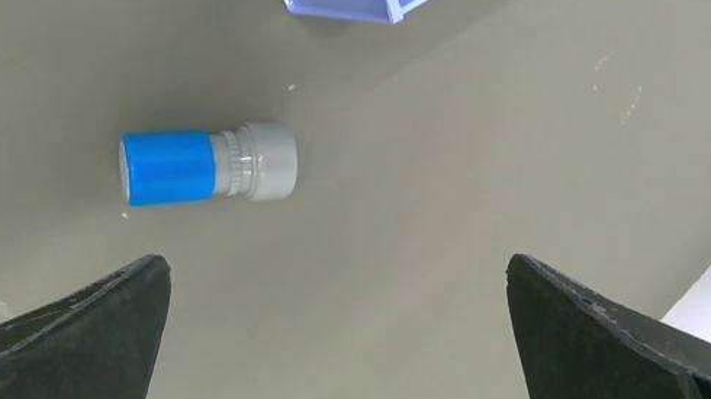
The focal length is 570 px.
- I want to know the distance between the gripper fingertips and the blue cap. Report lengths in cm.
- 8.9 centimetres
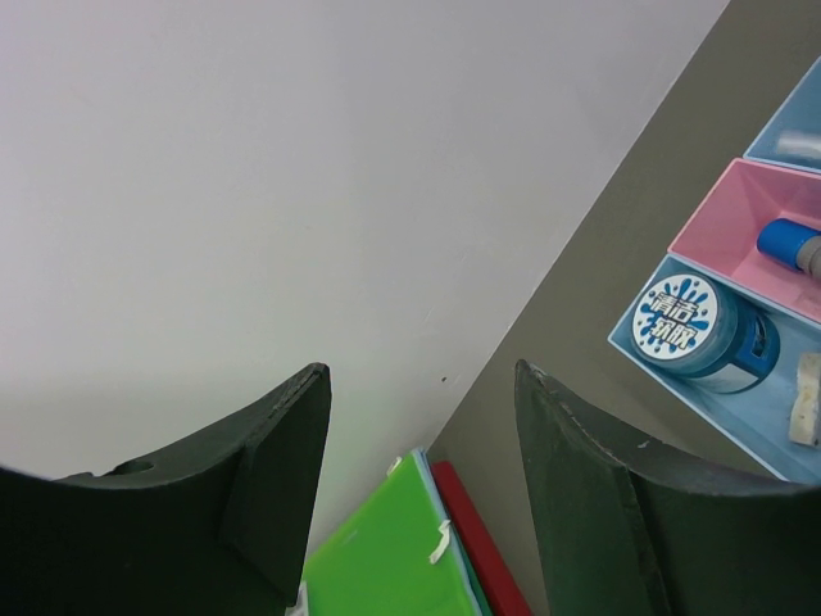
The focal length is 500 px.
- I want to know the distance between the gripper fingertips and the light blue bin located at (799, 114). Report lengths in cm.
- 33.6 centimetres
